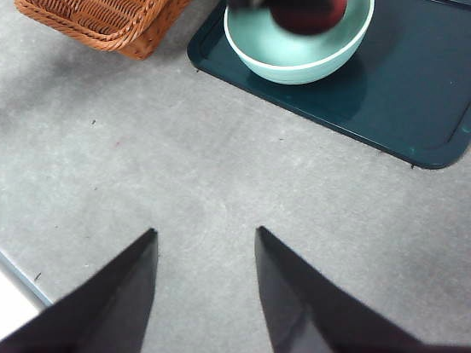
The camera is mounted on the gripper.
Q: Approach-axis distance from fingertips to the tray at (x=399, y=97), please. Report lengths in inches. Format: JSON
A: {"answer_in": 8.2}
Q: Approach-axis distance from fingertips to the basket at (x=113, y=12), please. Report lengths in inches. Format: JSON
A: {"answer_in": 15.0}
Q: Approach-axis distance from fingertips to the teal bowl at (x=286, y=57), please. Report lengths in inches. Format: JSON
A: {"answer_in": 10.3}
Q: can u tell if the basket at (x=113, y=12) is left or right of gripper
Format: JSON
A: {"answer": "left"}
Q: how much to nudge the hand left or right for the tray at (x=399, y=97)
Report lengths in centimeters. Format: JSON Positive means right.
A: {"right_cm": 16.0}
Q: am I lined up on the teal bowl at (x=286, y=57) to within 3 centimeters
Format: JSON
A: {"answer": false}
